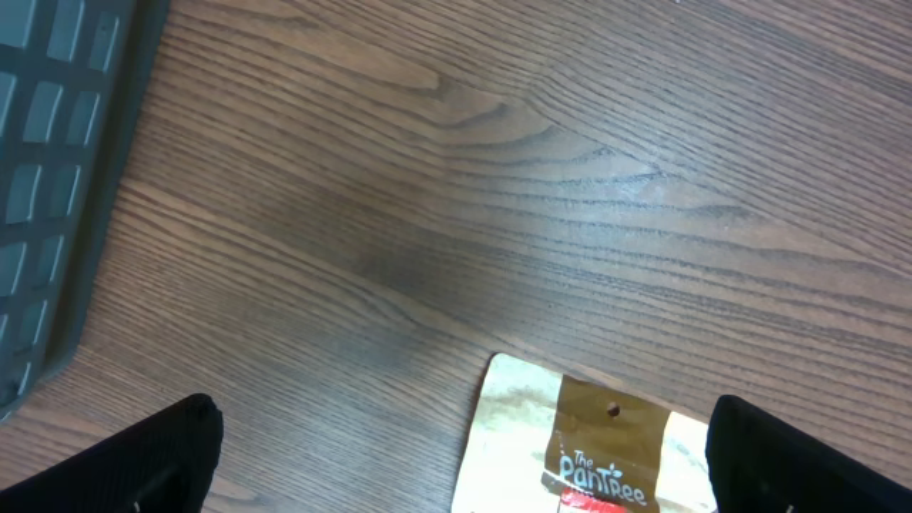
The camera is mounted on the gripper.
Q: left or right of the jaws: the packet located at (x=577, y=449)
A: right
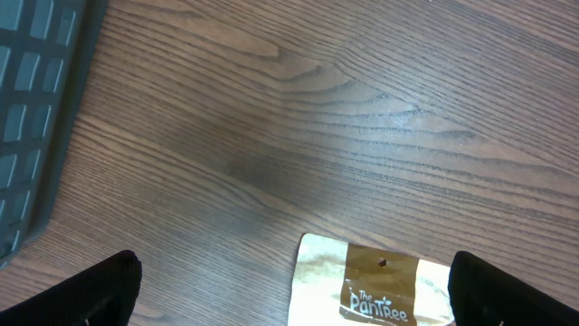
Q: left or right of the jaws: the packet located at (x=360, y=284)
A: right
